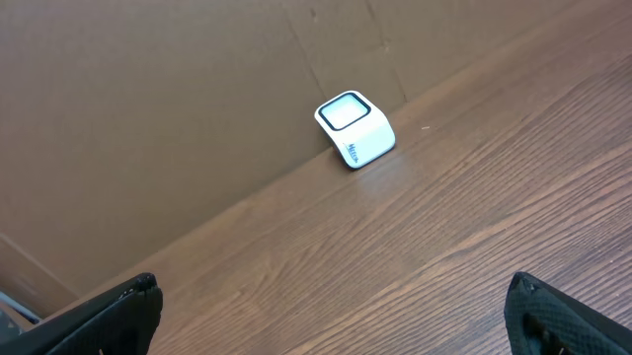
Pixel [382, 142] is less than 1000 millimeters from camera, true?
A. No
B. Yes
B. Yes
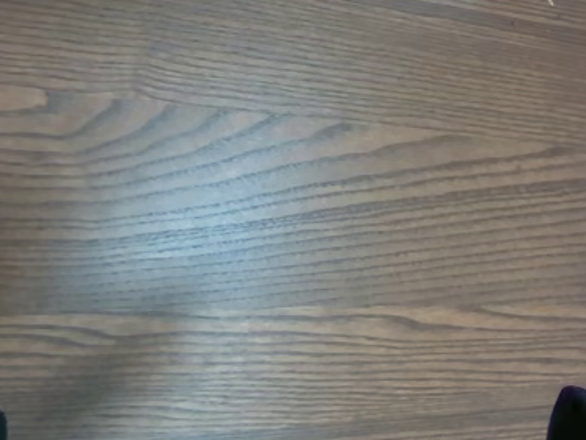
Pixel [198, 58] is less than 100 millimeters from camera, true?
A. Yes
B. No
B. No
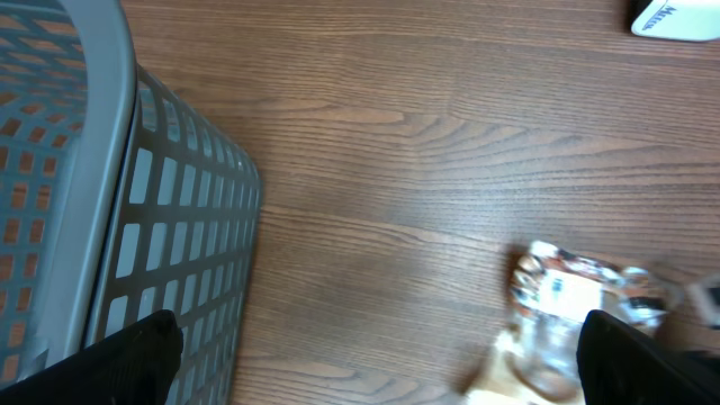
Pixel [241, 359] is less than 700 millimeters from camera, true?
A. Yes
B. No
A. Yes
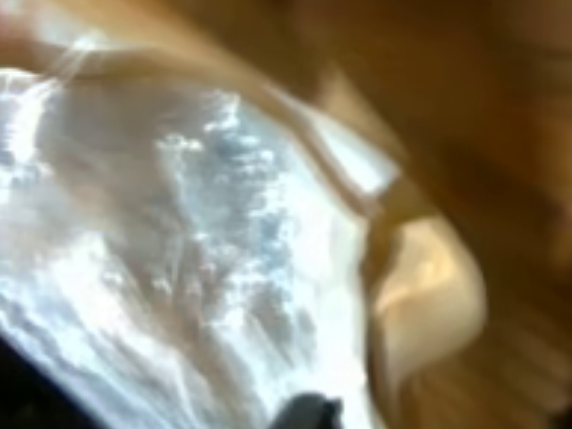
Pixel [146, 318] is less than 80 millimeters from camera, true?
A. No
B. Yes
A. No
